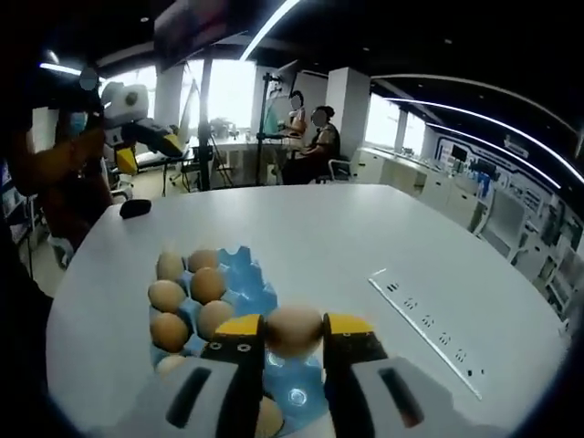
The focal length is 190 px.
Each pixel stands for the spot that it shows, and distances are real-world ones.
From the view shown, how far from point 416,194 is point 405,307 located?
143.61 inches

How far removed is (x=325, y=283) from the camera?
0.881ft

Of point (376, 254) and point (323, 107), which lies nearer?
point (376, 254)

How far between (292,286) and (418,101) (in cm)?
612.4

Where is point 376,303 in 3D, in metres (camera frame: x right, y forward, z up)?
(0.115, 0.237, -0.111)

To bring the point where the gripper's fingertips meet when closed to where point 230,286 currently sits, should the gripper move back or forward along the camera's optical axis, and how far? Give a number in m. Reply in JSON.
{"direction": "forward", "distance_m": 0.080}

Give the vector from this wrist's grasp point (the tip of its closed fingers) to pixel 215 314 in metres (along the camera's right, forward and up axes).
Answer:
(-0.081, 0.017, -0.023)

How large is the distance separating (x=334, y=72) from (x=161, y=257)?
186.18 inches

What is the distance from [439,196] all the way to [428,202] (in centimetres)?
18.1

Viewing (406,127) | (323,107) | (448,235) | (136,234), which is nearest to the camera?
(136,234)

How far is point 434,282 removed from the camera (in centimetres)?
27.7

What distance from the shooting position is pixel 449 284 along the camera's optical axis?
270 mm

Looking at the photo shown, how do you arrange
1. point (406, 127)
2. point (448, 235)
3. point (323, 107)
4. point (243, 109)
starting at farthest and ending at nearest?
point (406, 127), point (243, 109), point (323, 107), point (448, 235)

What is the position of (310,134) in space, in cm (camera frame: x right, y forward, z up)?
(19.1, 213.4, 108.9)

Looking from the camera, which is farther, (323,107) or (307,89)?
(307,89)

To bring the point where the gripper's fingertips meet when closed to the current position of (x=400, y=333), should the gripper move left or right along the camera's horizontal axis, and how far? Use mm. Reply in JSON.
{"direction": "right", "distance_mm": 124}

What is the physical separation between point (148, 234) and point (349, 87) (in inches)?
169.08

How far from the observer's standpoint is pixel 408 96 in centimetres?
381.4

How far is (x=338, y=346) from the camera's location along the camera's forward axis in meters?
0.07

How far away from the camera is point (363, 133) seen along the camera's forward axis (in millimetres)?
3880

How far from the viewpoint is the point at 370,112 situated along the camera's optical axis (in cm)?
433.4

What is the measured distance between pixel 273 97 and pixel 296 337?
1868 millimetres

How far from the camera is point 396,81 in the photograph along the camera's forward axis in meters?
3.20

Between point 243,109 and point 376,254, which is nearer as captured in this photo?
point 376,254

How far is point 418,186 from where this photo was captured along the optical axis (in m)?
3.26

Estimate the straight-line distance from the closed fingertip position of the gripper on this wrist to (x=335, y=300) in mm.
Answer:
129

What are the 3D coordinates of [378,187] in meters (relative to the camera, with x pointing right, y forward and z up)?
(0.379, 0.804, 0.169)
